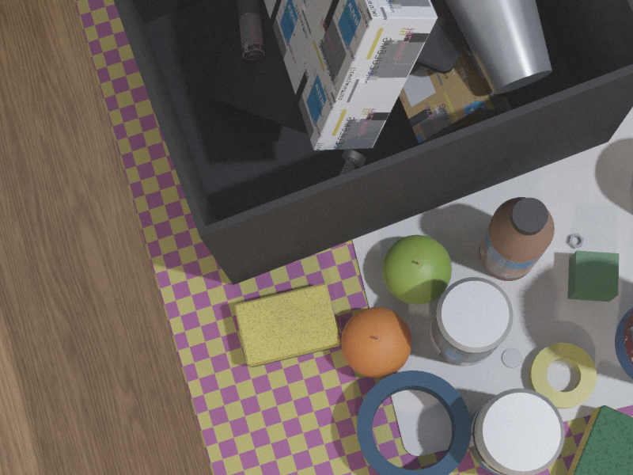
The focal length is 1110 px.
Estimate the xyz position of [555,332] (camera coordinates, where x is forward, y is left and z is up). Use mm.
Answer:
(1071, -230, -91)

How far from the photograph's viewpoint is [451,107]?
1033 millimetres

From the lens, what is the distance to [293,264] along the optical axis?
3.612 feet

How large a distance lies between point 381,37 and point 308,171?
0.32 meters

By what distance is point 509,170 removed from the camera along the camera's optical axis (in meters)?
1.07

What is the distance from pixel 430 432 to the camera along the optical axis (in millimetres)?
1057

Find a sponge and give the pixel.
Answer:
(287,325)

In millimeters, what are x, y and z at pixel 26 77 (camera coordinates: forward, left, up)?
(1804, 471, 260)

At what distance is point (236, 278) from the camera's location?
3.516 feet

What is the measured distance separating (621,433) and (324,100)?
0.41m

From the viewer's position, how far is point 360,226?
41.69 inches

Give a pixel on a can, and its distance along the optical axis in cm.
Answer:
(517, 433), 94.5 cm

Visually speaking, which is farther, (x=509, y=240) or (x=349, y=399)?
(x=349, y=399)

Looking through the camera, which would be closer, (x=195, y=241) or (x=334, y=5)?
(x=334, y=5)

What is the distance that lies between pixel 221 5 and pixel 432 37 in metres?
0.26

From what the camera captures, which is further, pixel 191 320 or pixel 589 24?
pixel 191 320

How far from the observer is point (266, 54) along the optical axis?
1.05m

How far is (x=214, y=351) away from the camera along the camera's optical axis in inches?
42.75

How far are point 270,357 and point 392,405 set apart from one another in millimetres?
127

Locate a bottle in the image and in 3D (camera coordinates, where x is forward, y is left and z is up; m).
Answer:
(516, 238), at (0.956, -0.172, -0.001)

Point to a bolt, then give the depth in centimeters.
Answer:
(351,160), 109.7 centimeters
